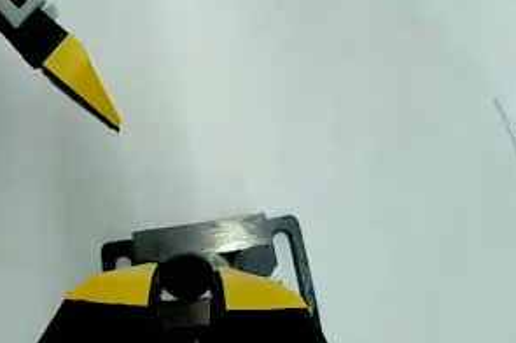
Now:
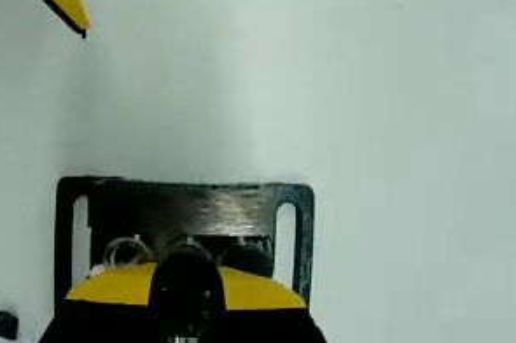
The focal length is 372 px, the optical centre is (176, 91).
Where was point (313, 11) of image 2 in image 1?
[275, 89]
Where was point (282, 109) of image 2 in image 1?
[263, 163]
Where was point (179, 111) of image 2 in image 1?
[187, 177]
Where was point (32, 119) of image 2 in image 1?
[73, 199]
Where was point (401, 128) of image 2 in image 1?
[358, 159]
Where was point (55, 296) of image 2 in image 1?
hidden
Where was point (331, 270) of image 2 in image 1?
[327, 275]
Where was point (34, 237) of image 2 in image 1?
hidden
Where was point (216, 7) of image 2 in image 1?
[202, 99]
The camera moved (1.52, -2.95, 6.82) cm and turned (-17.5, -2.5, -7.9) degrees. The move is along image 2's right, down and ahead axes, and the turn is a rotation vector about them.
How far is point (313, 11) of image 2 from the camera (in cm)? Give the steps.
Match in image 1: (275, 89)
Lens distortion: too large to triangulate
Estimated depth ≈ 21.5 cm
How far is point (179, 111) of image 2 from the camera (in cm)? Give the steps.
Match in image 1: (187, 177)
Lens distortion: small
With the camera's turn undone = (187, 177) rotated by (17.5, 2.5, 7.9) degrees = (199, 64)
Parallax in y = 64 - 111 = -47 px
Pixels from centre = 64 - 91 = -27 px
Depth = (focal length * move down - pixels from centre * move ahead) / parallax = (372 * (-2.95) - (-27) * 6.82) / (-47) = (-1097.4 - (-184.14)) / (-47) = -913.26 / (-47) = 19.4 cm
